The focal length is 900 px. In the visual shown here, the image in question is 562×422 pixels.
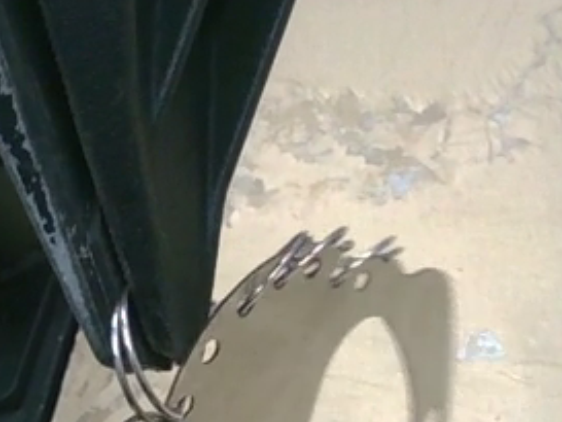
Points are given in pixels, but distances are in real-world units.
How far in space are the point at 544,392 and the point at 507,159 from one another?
5.30 inches

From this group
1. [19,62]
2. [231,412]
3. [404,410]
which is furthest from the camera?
[404,410]

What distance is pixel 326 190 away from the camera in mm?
444

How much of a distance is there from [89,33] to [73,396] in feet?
0.955

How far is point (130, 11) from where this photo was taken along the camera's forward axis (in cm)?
11.4

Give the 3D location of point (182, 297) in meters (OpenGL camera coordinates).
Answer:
(-0.015, -0.013, -0.132)

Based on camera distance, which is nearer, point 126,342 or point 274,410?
point 126,342

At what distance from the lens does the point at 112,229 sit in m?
0.125

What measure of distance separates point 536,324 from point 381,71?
0.659ft

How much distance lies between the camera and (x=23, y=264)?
0.429 m

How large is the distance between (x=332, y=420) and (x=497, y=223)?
0.417 feet

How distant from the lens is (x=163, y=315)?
0.130 meters

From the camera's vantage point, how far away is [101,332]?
5.16 inches

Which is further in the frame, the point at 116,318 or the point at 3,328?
the point at 3,328

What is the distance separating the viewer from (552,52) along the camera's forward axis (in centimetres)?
48.3

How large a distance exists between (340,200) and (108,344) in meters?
0.309

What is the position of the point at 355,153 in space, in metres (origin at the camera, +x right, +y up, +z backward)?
(0.036, 0.028, -0.461)

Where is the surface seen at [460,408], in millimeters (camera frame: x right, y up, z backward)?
(65, -73, -332)

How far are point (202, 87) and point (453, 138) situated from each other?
319 millimetres

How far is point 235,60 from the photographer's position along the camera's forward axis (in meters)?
0.153

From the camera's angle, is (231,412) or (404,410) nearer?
(231,412)

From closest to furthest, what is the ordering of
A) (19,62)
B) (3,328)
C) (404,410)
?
1. (19,62)
2. (404,410)
3. (3,328)

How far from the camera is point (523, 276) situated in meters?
0.373
